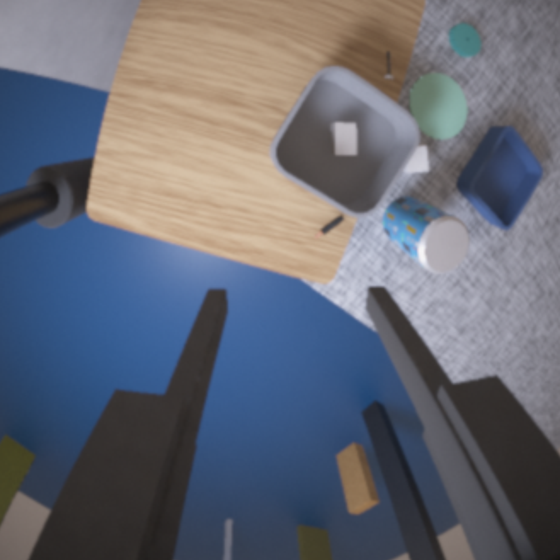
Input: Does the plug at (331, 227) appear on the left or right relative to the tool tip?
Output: right
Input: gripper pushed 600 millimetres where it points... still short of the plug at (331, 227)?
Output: nope
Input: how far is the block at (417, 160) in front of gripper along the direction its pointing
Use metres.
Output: 0.265
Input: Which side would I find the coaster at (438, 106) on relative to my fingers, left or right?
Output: right
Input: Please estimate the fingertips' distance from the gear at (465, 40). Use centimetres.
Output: 44.7
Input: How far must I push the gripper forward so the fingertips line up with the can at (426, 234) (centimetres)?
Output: 17.4
